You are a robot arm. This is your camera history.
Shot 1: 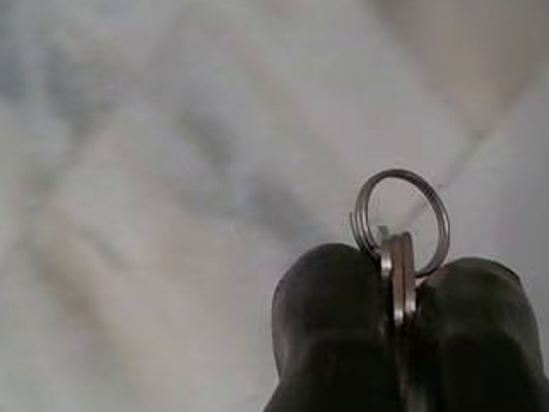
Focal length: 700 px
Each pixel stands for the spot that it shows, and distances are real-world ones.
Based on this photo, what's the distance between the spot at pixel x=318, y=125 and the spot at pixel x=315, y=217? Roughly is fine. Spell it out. eighty-six millimetres
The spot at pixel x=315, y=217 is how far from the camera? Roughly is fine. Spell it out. six hundred forty-three millimetres
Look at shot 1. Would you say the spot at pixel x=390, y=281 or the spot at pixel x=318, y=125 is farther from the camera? the spot at pixel x=318, y=125
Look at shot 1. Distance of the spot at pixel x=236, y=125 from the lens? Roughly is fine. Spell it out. six hundred sixty-three millimetres
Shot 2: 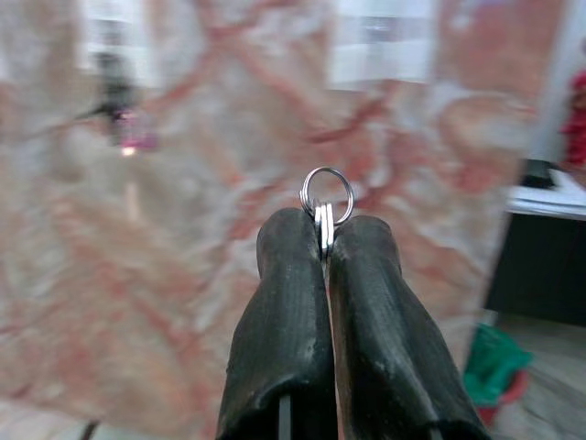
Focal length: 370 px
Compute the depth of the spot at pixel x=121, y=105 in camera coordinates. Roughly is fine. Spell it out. four hundred eight millimetres
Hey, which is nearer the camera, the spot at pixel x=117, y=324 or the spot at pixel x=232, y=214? the spot at pixel x=232, y=214
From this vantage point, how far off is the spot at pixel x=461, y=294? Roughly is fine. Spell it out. four hundred fourteen millimetres
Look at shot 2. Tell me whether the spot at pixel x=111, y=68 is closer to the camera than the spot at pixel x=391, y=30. no
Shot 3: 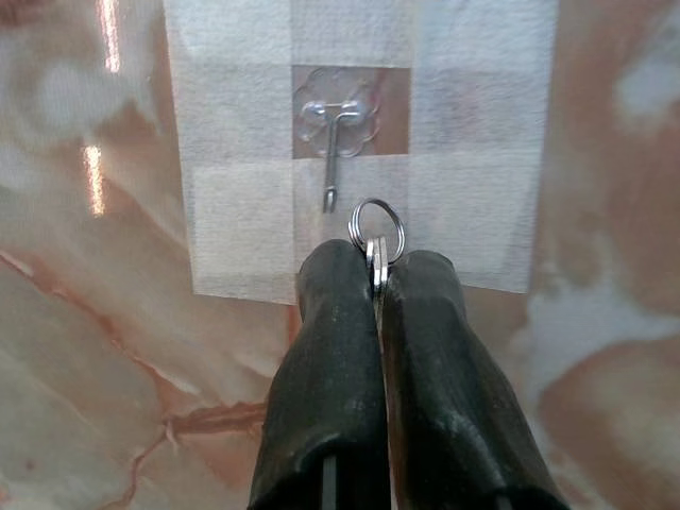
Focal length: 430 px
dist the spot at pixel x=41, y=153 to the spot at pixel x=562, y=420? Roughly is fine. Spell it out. one hundred seventy millimetres
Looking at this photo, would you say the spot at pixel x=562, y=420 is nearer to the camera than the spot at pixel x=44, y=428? yes
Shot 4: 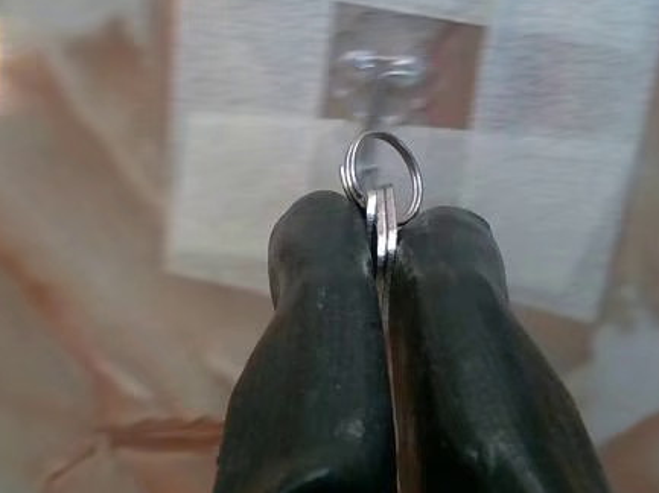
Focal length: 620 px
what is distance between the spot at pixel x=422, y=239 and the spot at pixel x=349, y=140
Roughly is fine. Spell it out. thirty-four millimetres
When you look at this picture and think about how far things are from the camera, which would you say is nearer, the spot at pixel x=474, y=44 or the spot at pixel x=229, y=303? the spot at pixel x=474, y=44
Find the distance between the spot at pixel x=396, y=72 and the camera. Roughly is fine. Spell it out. one hundred sixteen millimetres
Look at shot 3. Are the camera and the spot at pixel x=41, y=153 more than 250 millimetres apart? no
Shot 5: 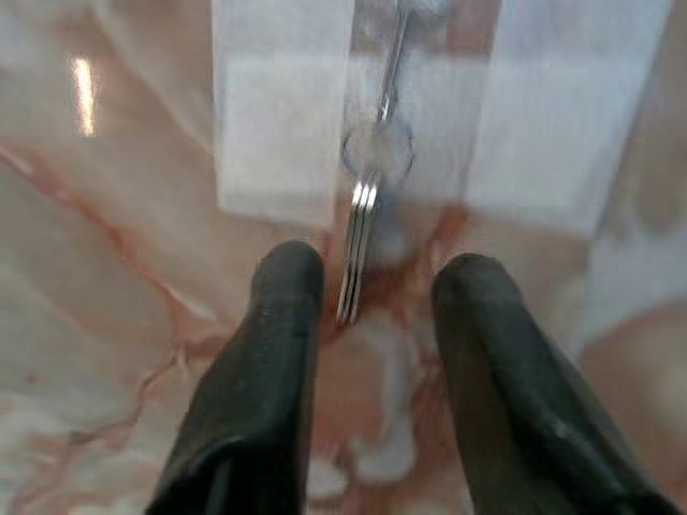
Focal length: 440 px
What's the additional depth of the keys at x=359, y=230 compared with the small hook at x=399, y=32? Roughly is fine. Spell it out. twenty-one millimetres
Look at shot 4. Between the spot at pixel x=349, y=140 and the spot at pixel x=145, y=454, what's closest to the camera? the spot at pixel x=349, y=140
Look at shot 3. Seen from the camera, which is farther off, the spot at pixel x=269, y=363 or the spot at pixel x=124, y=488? the spot at pixel x=124, y=488
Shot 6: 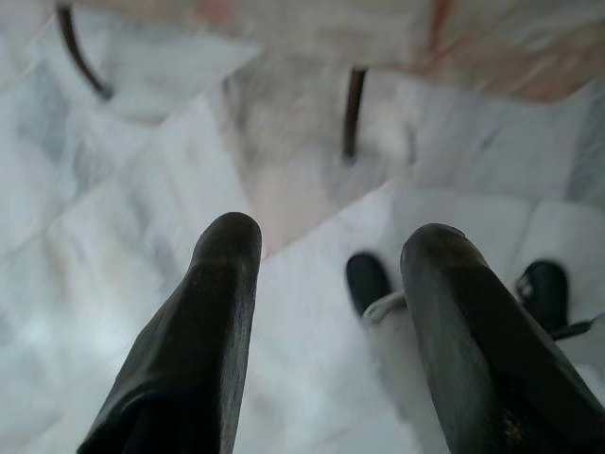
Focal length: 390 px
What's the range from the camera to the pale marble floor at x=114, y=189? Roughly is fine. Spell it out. seven hundred three millimetres
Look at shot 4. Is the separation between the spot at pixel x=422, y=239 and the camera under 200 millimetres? yes
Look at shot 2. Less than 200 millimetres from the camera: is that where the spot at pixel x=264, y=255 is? yes
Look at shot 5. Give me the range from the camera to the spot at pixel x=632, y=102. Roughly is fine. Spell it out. ninety millimetres
